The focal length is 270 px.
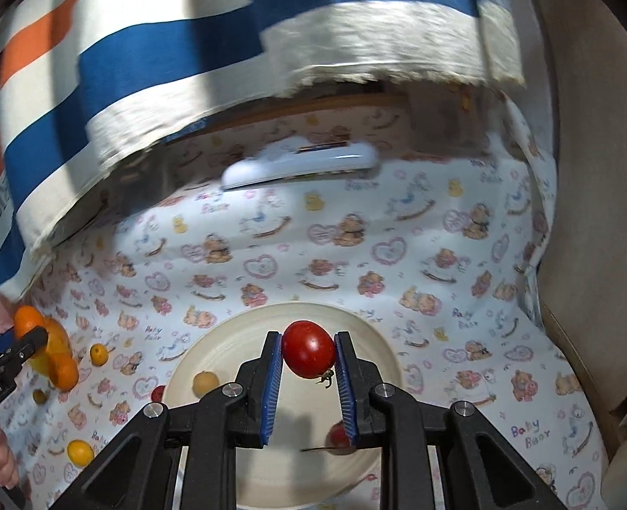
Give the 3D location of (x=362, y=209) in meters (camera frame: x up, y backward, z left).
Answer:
(0.040, -0.227, -0.043)

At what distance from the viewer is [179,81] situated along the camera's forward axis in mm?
172

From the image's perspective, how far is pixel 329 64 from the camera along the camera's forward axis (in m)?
0.130

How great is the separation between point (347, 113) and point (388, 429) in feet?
1.094

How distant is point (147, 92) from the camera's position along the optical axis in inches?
5.76

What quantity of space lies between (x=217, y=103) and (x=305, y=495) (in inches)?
12.72

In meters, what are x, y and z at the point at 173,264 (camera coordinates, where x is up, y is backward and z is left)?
(-0.009, -0.262, 0.154)

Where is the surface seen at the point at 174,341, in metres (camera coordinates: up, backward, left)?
(-0.101, -0.273, 0.166)

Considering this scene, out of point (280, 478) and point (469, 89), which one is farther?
point (469, 89)

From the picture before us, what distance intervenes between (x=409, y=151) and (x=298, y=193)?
0.124 meters

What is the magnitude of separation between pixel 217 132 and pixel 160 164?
0.097 m

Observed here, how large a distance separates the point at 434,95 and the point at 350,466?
1.020 feet

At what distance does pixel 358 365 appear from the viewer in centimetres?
9.2

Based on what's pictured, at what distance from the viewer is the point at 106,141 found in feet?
0.464

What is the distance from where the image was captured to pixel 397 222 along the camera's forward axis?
23.6 cm

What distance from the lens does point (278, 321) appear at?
0.846 feet

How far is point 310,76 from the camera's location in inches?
5.49

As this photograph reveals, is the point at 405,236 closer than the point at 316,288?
Yes

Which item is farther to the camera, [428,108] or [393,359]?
[428,108]

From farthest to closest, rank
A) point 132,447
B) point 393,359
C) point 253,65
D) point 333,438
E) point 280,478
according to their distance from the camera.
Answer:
point 253,65 > point 393,359 > point 333,438 > point 280,478 > point 132,447

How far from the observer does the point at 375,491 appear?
118 mm

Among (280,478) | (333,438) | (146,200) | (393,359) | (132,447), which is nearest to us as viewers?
(132,447)

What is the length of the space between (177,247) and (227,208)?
0.073 metres
